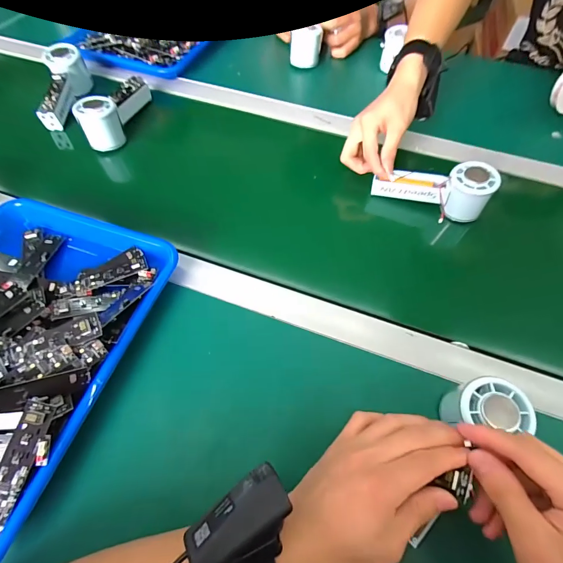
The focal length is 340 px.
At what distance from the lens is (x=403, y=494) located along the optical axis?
8.96 inches

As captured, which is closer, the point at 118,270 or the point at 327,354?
the point at 327,354

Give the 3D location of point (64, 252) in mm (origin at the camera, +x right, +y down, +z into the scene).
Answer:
(-268, -35, 417)

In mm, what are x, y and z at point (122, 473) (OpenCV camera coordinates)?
(-142, 170, 299)

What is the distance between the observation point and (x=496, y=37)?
100.0cm

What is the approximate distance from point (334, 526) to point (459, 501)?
90 millimetres

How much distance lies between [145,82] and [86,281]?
406 millimetres

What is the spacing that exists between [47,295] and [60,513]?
21.3 centimetres

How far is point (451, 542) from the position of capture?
31.5cm

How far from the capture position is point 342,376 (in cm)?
33.5

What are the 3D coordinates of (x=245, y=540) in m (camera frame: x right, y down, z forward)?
(-0.023, 0.162, 0.211)

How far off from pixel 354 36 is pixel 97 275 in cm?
63.5

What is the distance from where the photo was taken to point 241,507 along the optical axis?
0.219 metres

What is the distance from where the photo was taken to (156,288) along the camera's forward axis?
368mm

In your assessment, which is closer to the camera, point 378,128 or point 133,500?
point 133,500

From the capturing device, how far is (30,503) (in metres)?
0.267

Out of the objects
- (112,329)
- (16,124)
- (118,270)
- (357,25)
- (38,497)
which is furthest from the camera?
(16,124)

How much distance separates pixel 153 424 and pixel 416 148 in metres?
0.528

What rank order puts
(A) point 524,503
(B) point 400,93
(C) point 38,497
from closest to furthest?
1. (A) point 524,503
2. (C) point 38,497
3. (B) point 400,93

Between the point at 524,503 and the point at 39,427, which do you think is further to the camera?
the point at 39,427

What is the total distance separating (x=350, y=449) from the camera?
0.261m

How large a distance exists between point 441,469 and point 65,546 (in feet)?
0.989

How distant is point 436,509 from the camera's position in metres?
0.237
